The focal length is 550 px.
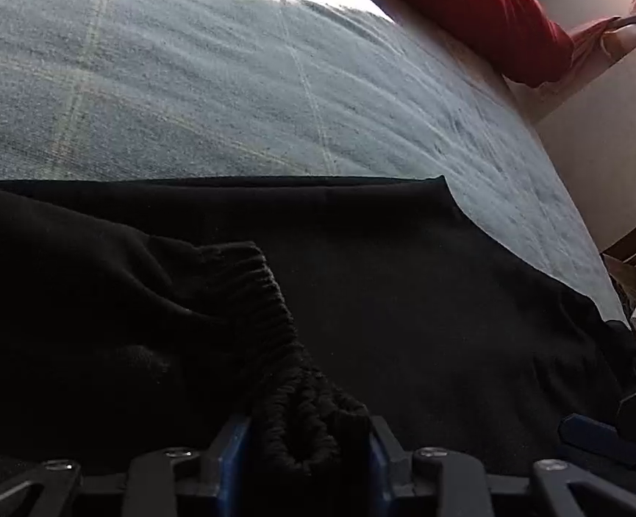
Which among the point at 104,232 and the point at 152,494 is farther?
the point at 104,232

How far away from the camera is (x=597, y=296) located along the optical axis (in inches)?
24.34

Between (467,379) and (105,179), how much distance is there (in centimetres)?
22.0

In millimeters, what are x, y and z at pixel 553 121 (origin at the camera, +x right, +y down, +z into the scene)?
(896, -534, 1920)

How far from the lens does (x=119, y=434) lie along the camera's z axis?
0.151 m

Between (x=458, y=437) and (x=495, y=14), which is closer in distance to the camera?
(x=458, y=437)

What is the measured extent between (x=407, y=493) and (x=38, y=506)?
0.213 ft

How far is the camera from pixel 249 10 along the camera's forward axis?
40.7 cm

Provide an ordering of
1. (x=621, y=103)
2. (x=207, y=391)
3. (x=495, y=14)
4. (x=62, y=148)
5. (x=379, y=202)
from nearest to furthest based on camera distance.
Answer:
(x=207, y=391) → (x=62, y=148) → (x=379, y=202) → (x=495, y=14) → (x=621, y=103)

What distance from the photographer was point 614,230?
161.0 centimetres

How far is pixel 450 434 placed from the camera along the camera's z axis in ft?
0.873

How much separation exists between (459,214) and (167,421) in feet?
0.977

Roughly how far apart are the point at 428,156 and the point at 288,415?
35.9cm

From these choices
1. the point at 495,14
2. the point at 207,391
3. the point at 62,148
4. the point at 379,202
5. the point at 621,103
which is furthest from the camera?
the point at 621,103

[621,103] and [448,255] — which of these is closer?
[448,255]

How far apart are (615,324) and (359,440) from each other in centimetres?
45.4

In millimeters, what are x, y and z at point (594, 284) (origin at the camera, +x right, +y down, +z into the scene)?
(349, 29, 630)

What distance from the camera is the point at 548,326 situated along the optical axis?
418 millimetres

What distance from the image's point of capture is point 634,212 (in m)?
1.568

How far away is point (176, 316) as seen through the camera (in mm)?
165

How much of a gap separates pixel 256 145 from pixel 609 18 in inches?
81.00

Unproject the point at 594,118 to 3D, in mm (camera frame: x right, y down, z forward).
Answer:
(1004, -526, 1775)

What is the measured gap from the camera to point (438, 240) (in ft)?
1.198
